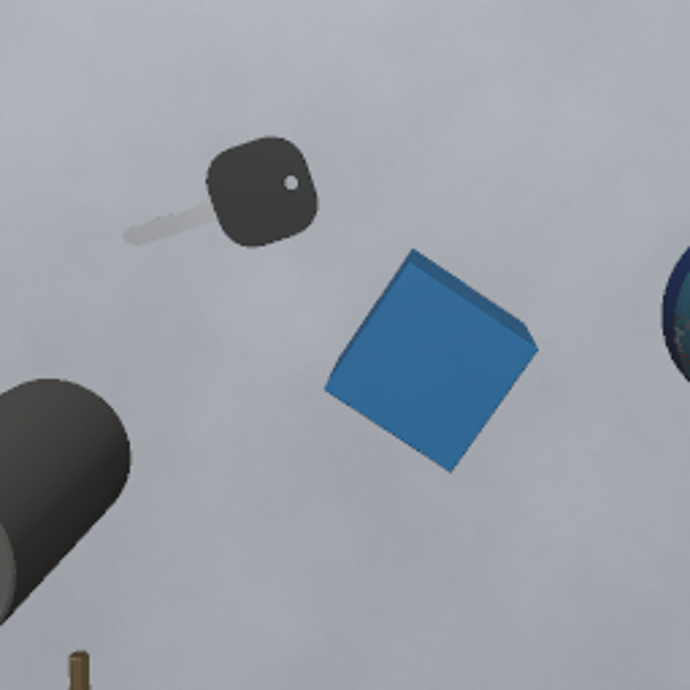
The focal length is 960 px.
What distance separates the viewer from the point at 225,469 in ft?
0.929

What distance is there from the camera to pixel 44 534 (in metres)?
0.223

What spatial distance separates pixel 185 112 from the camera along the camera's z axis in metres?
0.264

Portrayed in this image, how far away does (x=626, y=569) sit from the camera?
0.278 metres

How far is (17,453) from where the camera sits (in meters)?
0.228

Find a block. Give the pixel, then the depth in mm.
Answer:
[431, 361], 233 mm

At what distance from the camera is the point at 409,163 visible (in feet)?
0.858

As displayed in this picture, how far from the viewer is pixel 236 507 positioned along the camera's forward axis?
0.936 feet

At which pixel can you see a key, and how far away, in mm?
(247, 196), 264 mm
